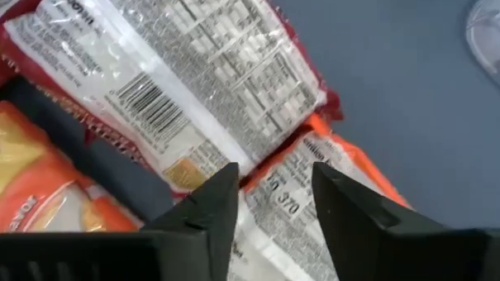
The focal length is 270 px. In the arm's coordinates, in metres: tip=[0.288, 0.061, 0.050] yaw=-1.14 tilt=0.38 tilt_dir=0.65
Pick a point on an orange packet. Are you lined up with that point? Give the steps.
Orange packet: pixel (303, 202)
Where the gripper would land: (283, 169)
Gap right in the image ≈ 0.010 m
Gap up in the image ≈ -0.016 m
Image right, in the arm's axes = (cos(yaw), sin(yaw)) = (cos(-1.14), sin(-1.14)) = (0.418, -0.909)
Image up, in the arm's axes = (-sin(yaw), cos(yaw)) = (0.909, 0.418)
Move = gap right · image right + gap up · image up = 0.010 · (0.418, -0.909) + (-0.016) · (0.909, 0.418) = (-0.010, -0.016) m
Goal = tip + move = (0.288, 0.061) + (-0.010, -0.016) = (0.278, 0.045) m
Length of the move = √((-0.010)² + (-0.016)²) = 0.019 m
Lined up (within 0.02 m)? 0.019 < 0.02, so yes
